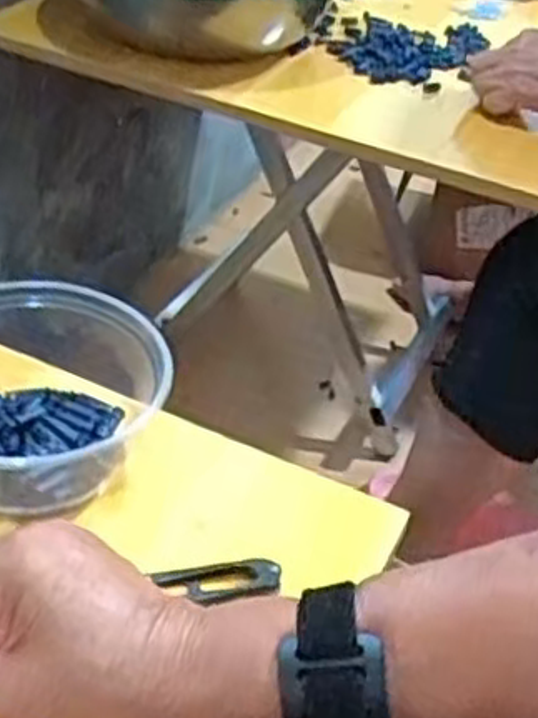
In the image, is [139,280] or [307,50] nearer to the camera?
[307,50]

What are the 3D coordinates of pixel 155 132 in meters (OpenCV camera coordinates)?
(-0.158, -0.316, 1.399)

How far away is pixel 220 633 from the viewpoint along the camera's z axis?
36.6 centimetres

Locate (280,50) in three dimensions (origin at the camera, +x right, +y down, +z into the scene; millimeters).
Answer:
(12, -306, 994)

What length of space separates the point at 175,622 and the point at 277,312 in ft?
3.724

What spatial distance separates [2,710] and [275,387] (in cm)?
100.8

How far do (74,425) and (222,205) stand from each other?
1135 mm

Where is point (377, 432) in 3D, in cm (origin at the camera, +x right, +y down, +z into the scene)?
(13.4, 9.1, 127.9)

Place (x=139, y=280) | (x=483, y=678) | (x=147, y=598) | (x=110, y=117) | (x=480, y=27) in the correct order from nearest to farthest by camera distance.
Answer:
(x=483, y=678) → (x=147, y=598) → (x=480, y=27) → (x=110, y=117) → (x=139, y=280)

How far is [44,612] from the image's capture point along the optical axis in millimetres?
368

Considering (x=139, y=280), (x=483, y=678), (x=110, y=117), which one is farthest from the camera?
(x=139, y=280)

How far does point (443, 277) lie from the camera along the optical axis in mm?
1554

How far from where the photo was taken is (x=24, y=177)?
3.729ft

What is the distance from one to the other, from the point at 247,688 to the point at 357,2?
906 mm

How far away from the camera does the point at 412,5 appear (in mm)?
1125

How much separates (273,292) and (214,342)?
5.46 inches

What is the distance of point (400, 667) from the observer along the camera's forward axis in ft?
1.149

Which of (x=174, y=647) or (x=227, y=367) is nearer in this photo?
(x=174, y=647)

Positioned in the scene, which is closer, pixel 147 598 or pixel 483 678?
pixel 483 678

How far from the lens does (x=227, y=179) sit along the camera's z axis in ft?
5.210

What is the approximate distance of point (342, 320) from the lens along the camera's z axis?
118.8 centimetres

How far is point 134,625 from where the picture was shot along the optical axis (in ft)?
1.212

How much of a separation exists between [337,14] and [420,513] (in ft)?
1.727
